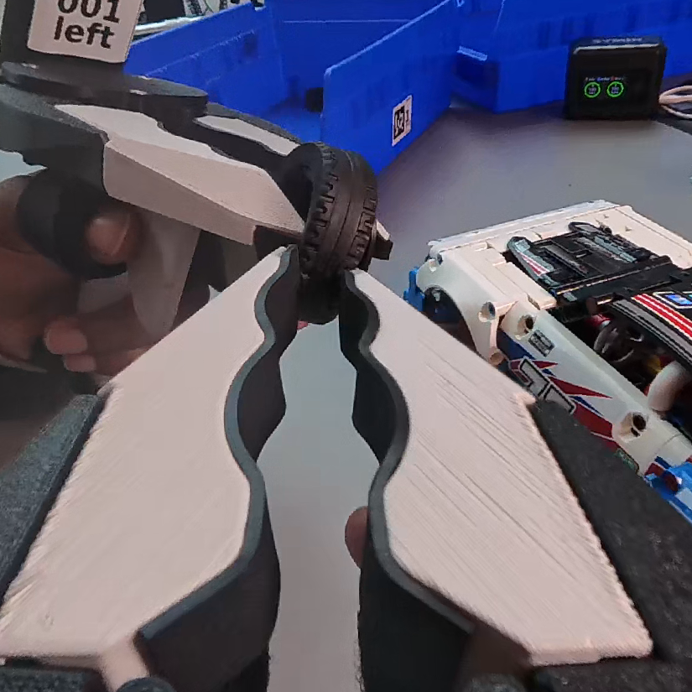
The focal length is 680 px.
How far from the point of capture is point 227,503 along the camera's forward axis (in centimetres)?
7.8

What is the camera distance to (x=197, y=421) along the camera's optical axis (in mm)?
90

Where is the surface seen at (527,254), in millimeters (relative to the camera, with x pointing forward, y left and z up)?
(304, -81, 41)

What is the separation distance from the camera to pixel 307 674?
0.678 feet

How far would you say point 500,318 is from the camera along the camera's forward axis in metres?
0.280

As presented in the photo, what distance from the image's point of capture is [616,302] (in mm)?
233

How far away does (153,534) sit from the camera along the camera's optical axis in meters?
0.075

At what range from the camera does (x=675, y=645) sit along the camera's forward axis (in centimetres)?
6.6

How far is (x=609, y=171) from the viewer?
1.619ft

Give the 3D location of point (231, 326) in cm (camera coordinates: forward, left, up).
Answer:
(10.8, 1.8, 0.3)

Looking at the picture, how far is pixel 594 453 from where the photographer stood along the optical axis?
0.087 metres
